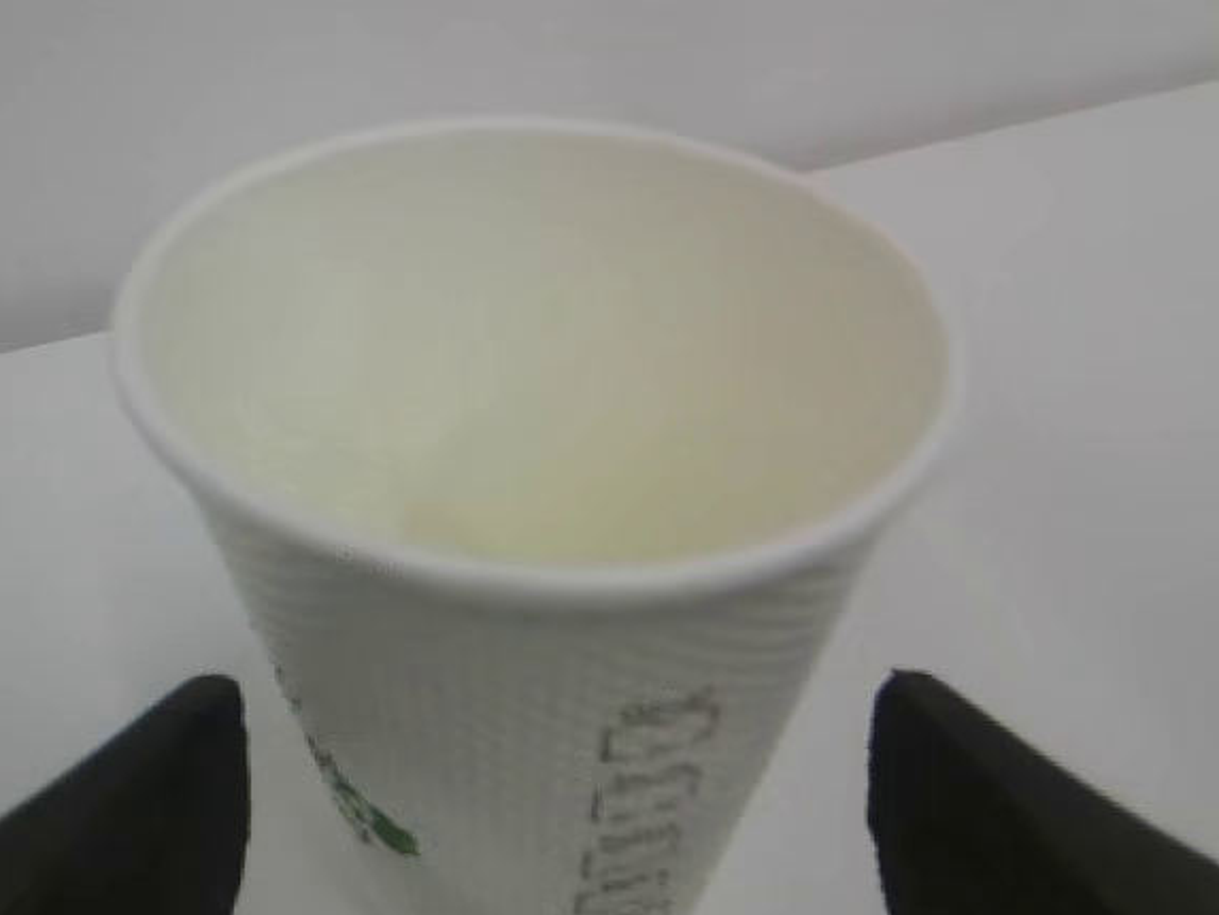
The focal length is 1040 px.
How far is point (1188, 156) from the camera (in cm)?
42.4
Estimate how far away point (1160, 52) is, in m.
0.479
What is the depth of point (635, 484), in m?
0.166
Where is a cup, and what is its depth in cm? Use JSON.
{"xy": [547, 416], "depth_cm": 16.8}
